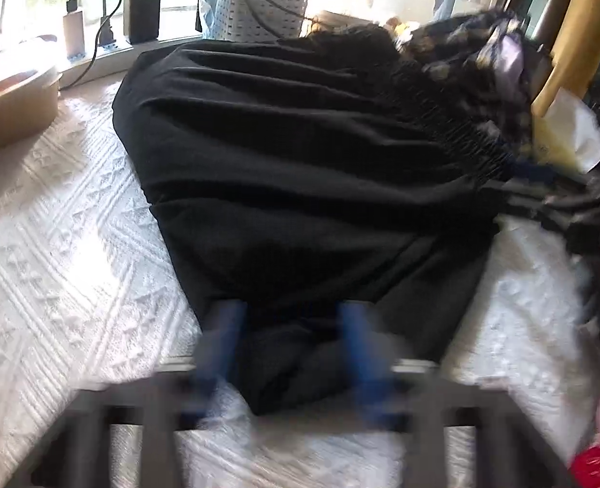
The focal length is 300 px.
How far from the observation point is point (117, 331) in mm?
114

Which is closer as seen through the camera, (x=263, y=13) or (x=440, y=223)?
(x=440, y=223)

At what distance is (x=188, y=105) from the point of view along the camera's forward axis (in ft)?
0.481

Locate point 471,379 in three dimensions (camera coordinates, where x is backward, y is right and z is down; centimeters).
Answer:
(-13.6, 9.8, 7.8)

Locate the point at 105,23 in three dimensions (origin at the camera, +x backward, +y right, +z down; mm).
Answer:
(-217, -228, -258)

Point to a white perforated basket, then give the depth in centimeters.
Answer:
(258, 6), 23.1 centimeters

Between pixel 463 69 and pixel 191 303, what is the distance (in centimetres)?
32.5

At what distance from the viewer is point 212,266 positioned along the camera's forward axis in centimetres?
12.6

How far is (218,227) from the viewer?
0.432 ft

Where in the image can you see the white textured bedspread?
(32,301)

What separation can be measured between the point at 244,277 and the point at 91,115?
21.3cm

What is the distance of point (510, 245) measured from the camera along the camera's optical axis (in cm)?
21.5

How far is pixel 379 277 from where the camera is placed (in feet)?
0.464

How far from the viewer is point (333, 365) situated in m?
0.118

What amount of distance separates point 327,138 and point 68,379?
7.24 inches

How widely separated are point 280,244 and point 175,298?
0.057 meters

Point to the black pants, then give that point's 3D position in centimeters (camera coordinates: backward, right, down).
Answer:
[297, 165], at (-15.4, -0.1, -4.1)

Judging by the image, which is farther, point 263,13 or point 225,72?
point 263,13

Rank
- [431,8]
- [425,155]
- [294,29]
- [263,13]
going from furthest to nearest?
1. [431,8]
2. [294,29]
3. [263,13]
4. [425,155]

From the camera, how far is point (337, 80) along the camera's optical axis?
0.629ft
